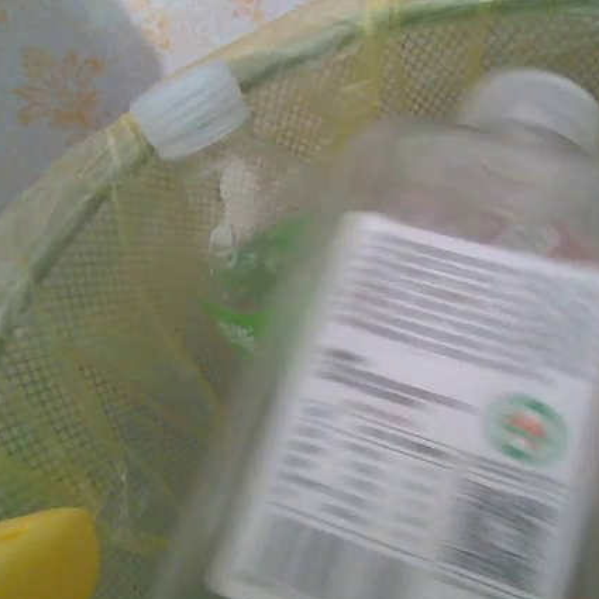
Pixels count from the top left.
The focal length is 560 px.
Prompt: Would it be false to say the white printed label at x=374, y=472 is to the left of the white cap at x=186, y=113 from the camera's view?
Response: Yes

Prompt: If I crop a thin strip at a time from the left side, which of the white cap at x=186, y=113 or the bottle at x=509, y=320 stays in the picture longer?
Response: The bottle

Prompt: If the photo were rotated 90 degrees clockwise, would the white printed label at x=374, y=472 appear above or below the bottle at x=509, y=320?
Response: Above

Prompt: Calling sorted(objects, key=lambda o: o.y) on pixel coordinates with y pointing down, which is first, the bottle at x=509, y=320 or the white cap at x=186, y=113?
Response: The white cap

